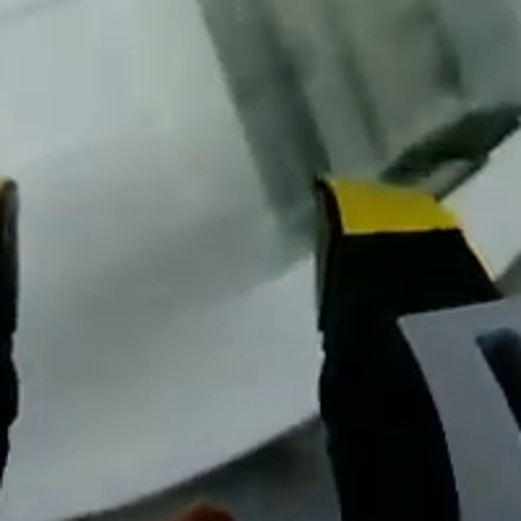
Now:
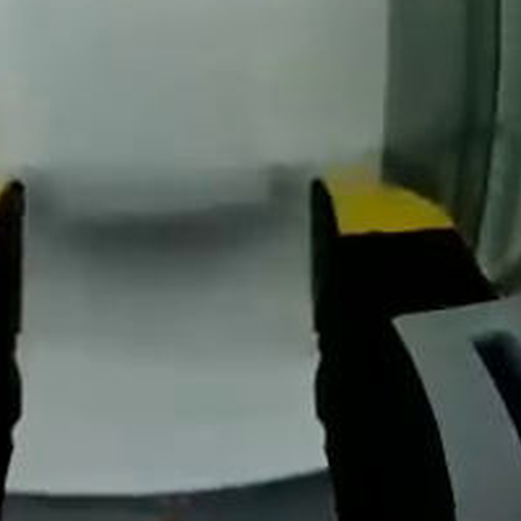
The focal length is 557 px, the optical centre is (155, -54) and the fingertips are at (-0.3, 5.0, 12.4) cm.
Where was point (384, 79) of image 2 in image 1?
[211, 39]
